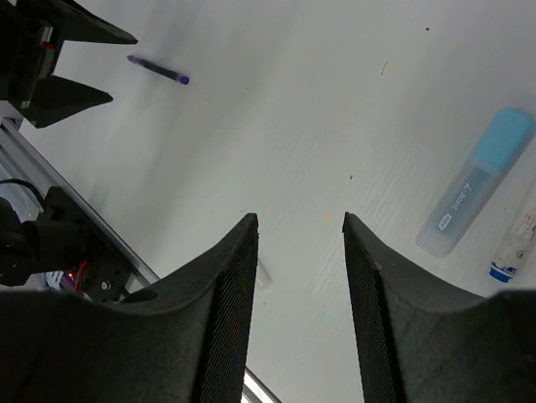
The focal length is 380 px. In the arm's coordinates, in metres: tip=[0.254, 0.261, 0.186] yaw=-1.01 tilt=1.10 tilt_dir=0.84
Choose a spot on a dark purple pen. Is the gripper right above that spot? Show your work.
Dark purple pen: pixel (138, 60)
Where the gripper would land: (407, 226)
Offset right in the image ≈ -0.318 m
Offset up in the image ≈ 0.209 m
Image right, in the arm's axes = (cos(yaw), sin(yaw)) = (cos(-1.01), sin(-1.01)) = (0.532, -0.847)
Image up, in the arm's axes = (-sin(yaw), cos(yaw)) = (0.847, 0.532)
Move = offset right × image right + offset up × image up = -0.318 × (0.532, -0.847) + 0.209 × (0.847, 0.532) = (0.008, 0.381) m
Goal = tip + move = (0.254, 0.261) + (0.008, 0.381) = (0.262, 0.642) m
Distance to move = √(0.008² + 0.381²) = 0.381 m
Lined up (within 0.02 m)? 0.381 ≥ 0.02, so no
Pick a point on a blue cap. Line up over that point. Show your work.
Blue cap: pixel (507, 134)
Where the gripper would land: (407, 226)
Offset right in the image ≈ 0.077 m
Offset up in the image ≈ 0.062 m
Image right, in the arm's axes = (cos(yaw), sin(yaw)) = (cos(-1.01), sin(-1.01)) = (0.532, -0.847)
Image up, in the arm's axes = (-sin(yaw), cos(yaw)) = (0.847, 0.532)
Move = offset right × image right + offset up × image up = 0.077 × (0.532, -0.847) + 0.062 × (0.847, 0.532) = (0.093, -0.032) m
Goal = tip + move = (0.254, 0.261) + (0.093, -0.032) = (0.347, 0.229) m
Distance to move = √(0.093² + (-0.032)²) = 0.098 m
Lined up already (within 0.02 m)? 0.098 ≥ 0.02, so no
